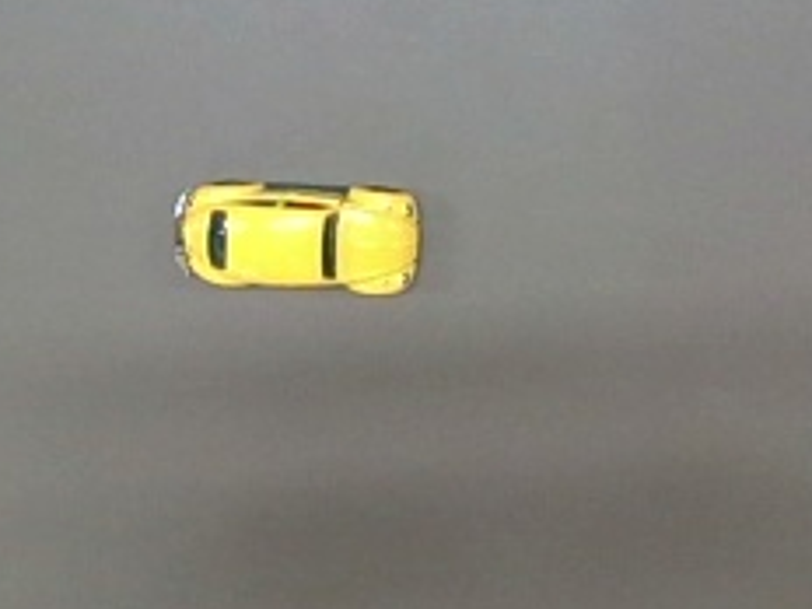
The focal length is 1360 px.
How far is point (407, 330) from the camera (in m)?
0.63
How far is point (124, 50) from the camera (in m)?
0.62
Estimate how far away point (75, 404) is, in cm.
63.8
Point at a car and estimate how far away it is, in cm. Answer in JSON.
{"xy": [243, 232], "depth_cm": 59.3}
